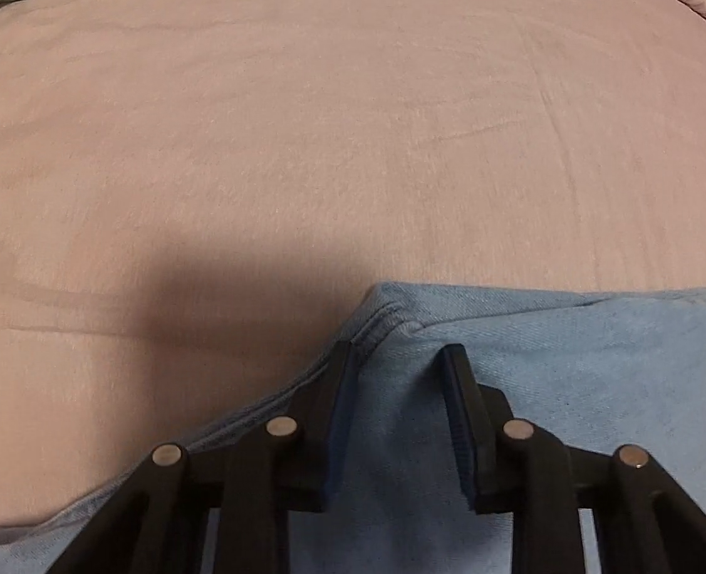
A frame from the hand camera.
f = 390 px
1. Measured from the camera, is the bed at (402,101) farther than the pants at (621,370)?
yep
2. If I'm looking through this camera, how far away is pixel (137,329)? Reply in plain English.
It's 11.5 cm away.
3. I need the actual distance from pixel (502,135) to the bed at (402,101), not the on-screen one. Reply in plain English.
It's about 4.8 cm.
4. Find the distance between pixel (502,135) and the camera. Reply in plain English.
I'd estimate 15.4 cm.
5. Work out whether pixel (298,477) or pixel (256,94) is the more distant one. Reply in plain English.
Pixel (256,94), by depth.
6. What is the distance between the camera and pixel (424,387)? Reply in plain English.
I'd estimate 11.4 cm.
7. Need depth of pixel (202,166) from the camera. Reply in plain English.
The depth is 13.2 cm.
